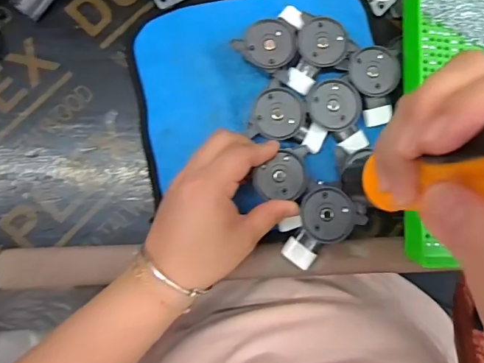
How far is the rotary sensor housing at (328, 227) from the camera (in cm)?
33.5
